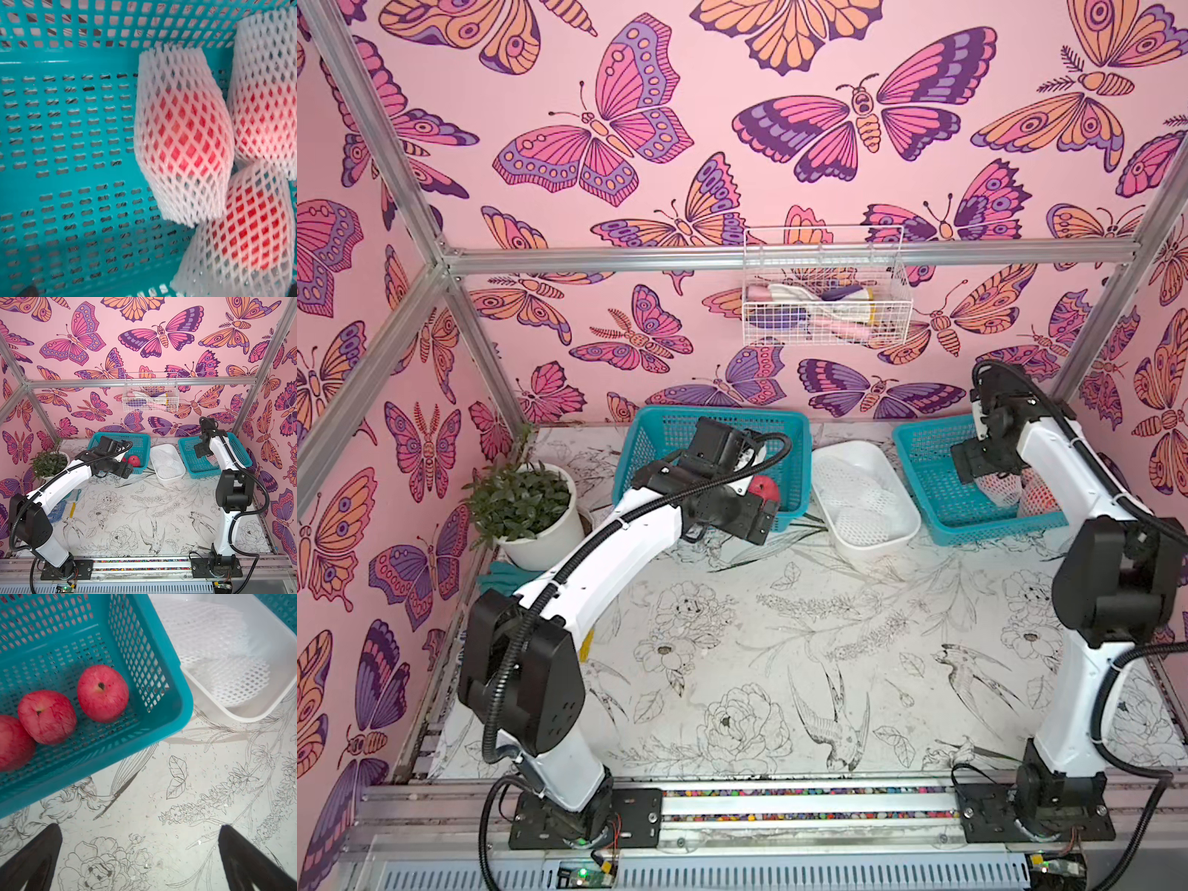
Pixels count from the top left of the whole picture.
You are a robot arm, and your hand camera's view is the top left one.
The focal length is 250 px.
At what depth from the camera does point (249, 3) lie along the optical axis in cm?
18.8

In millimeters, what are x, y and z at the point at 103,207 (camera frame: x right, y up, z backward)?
(-40, -49, -227)

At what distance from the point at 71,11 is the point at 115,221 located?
157mm

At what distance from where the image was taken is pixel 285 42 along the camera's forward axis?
19.1cm

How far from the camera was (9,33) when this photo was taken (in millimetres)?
178

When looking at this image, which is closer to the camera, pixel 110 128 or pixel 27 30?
pixel 27 30

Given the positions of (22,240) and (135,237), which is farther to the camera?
(135,237)

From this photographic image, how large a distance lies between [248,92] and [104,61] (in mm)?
125

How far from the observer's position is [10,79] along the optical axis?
0.205m

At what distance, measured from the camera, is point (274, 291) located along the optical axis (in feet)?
0.613

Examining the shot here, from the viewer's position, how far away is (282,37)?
0.193m

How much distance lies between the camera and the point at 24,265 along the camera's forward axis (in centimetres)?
20.6

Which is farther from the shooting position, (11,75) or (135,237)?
(135,237)

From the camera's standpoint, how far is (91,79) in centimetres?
22.4

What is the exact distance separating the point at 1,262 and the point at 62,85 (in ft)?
0.459

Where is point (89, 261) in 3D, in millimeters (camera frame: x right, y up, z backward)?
(-52, -93, -221)

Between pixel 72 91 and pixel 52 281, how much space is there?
15.1 centimetres

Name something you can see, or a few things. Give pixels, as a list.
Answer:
- white foam-mesh net (183, 132)
